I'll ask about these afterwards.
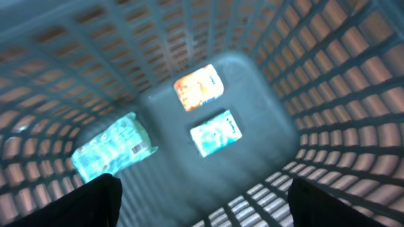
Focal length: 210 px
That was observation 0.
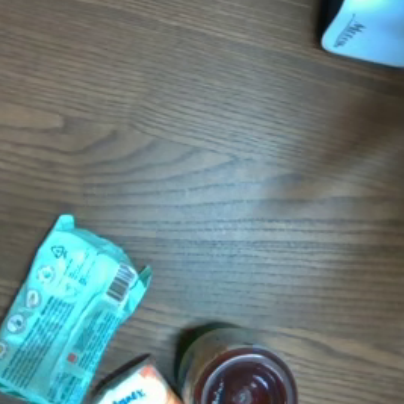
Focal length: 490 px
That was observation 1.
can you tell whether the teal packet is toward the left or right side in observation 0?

left

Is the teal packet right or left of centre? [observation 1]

left

